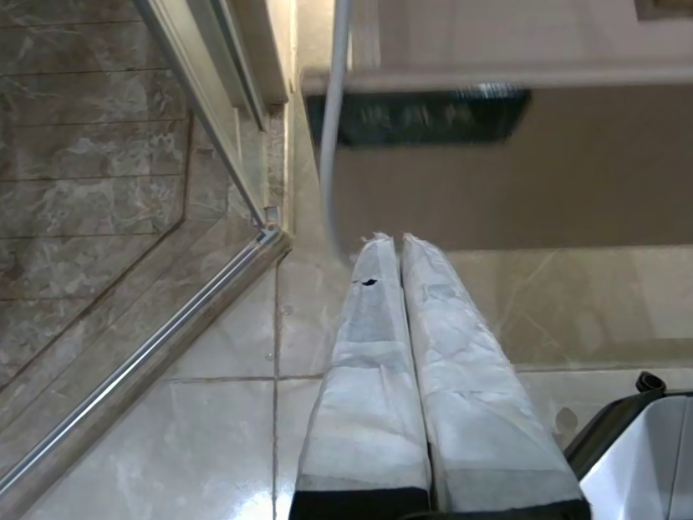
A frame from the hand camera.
What's the camera depth reading for point (130, 354) (inches)?
22.8 inches
Tell which is farther away: point (220, 144) or point (663, 282).
point (663, 282)
How far away does point (110, 472) sit from the point where this was shot (inches)?
22.5 inches
Point (328, 274) closer than 13 inches to the lens?
no
What's the depth to point (89, 286) (inches)?
24.2 inches
If I'm looking through this camera, how far away is point (191, 241) (inches)?
24.9 inches
